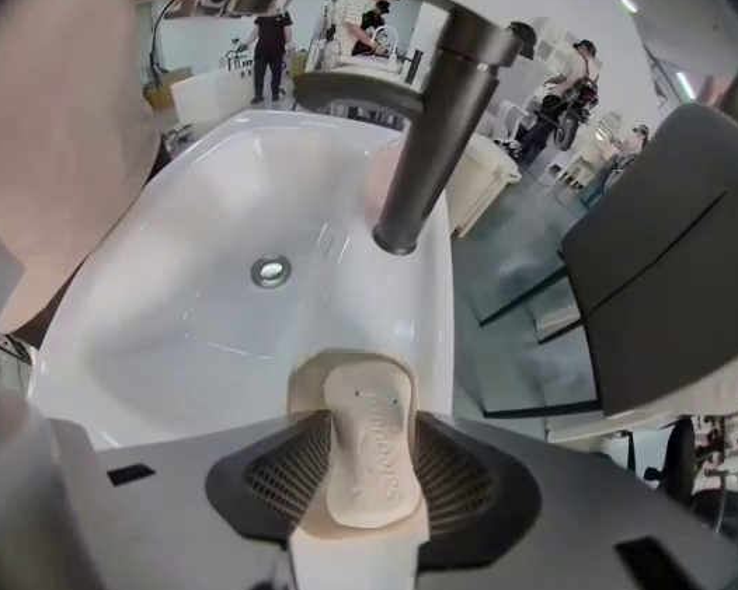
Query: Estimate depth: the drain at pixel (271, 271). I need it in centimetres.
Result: The drain at pixel (271, 271) sits about 28.5 centimetres away.
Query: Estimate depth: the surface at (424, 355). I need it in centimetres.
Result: The surface at (424, 355) sits about 15.1 centimetres away.
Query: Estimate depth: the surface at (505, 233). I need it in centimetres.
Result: The surface at (505, 233) sits about 111.3 centimetres away.
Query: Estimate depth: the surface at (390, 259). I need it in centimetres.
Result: The surface at (390, 259) sits about 19.7 centimetres away.
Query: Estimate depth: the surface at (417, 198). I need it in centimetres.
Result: The surface at (417, 198) sits about 15.1 centimetres away.
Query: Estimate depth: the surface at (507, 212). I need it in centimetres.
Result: The surface at (507, 212) sits about 125.1 centimetres away.
